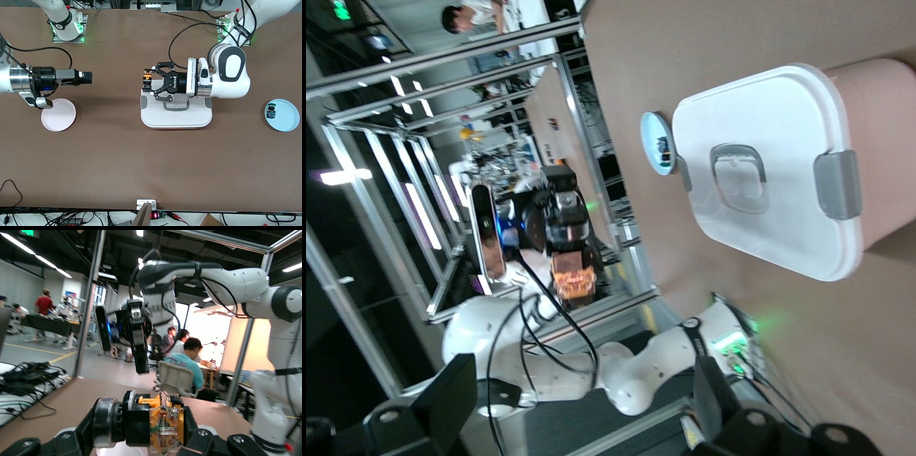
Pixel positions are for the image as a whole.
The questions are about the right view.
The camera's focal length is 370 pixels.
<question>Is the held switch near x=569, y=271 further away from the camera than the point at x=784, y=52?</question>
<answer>No.</answer>
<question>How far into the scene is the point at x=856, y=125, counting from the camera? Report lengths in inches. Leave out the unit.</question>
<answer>13.4</answer>
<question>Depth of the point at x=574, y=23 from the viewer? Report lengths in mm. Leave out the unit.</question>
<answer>1379</answer>
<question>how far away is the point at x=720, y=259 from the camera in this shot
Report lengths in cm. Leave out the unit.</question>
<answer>96.8</answer>
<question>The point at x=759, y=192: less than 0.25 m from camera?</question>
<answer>No.</answer>
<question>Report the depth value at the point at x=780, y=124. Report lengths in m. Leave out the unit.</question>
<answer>0.382</answer>
